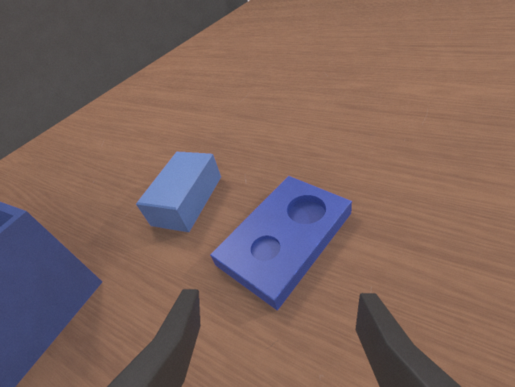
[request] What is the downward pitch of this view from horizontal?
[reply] 44°
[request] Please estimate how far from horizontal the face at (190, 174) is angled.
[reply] 0°
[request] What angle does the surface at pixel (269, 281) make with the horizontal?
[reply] 0°
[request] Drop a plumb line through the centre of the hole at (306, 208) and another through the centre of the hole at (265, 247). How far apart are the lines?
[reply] 4 cm
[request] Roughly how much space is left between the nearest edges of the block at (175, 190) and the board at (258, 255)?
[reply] 4 cm
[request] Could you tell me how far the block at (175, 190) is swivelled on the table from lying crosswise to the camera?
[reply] 72°
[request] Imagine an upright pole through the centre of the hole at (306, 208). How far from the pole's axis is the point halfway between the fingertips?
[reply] 9 cm
